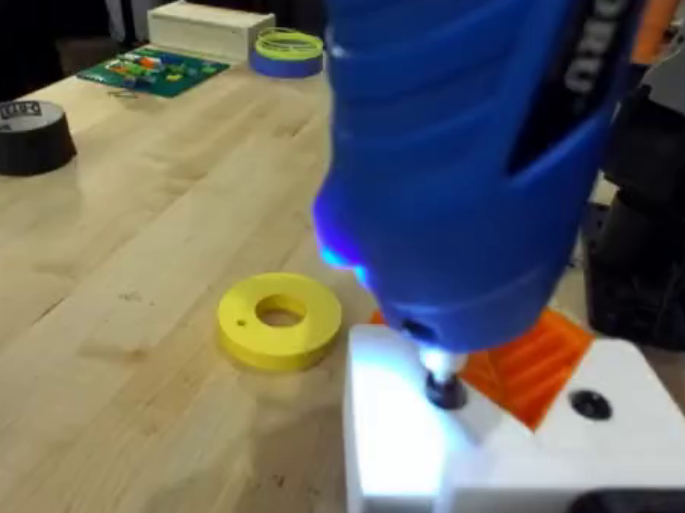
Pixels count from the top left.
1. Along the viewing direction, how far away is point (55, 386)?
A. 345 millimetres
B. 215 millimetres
A
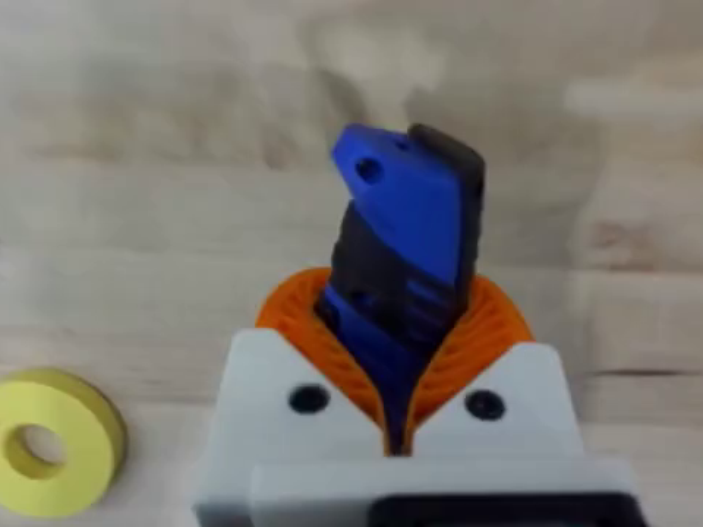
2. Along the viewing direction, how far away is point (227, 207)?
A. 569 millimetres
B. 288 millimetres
B
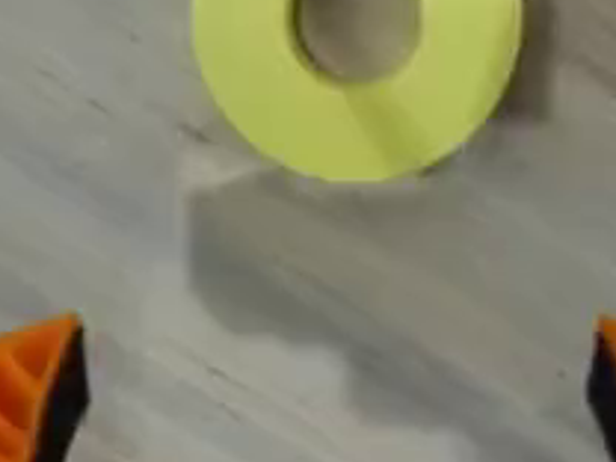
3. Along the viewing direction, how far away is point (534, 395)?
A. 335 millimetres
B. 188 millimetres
A
